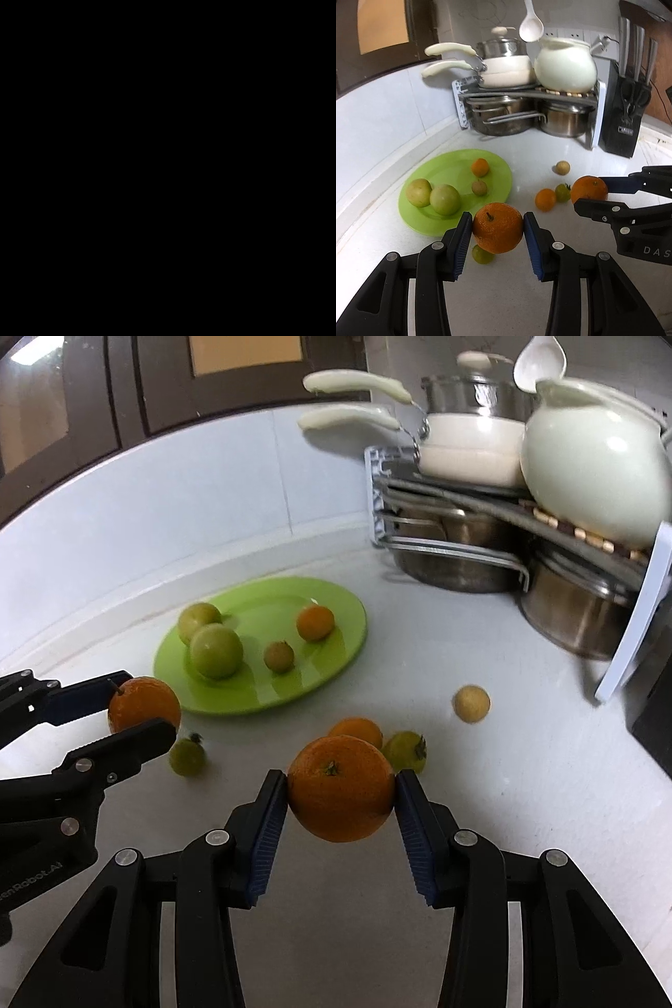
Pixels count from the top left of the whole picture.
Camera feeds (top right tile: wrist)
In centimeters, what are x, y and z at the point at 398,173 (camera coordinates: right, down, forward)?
(-26.3, 1.1, 33.5)

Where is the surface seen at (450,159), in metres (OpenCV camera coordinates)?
(-0.121, -0.019, 0.351)

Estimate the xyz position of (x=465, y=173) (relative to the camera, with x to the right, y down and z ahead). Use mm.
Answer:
(-79, 11, 322)

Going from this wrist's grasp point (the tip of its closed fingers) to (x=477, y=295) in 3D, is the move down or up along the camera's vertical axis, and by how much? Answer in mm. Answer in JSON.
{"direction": "down", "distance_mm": 111}

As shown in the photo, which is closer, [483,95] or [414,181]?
[414,181]

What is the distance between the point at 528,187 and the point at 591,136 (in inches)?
9.38

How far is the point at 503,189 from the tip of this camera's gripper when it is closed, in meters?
0.13

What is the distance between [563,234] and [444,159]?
0.964 feet

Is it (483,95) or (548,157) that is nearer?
(548,157)

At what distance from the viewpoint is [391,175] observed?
0.32m

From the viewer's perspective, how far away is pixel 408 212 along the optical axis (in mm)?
230

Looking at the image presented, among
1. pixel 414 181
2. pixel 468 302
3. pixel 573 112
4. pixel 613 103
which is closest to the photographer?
pixel 468 302

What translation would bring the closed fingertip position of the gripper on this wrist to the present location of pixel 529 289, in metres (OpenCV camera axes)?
(0.037, 0.102, 0.016)

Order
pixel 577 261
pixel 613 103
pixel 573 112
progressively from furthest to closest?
pixel 573 112, pixel 613 103, pixel 577 261

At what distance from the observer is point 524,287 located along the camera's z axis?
0.487ft

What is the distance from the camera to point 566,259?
6.2 centimetres

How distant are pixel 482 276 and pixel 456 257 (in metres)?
0.13

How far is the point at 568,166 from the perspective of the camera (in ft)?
0.94

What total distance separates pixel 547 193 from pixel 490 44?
0.39 meters

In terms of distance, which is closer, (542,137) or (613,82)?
(613,82)

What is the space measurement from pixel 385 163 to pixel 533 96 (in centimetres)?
38.8

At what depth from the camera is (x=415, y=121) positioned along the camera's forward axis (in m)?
0.37

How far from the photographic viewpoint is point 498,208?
0.368 ft

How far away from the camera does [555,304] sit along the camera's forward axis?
0.129 ft

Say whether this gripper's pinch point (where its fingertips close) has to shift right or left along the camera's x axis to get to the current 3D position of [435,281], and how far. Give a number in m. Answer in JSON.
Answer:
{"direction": "left", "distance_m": 0.022}

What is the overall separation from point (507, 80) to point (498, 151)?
187 millimetres

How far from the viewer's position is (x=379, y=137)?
281 millimetres
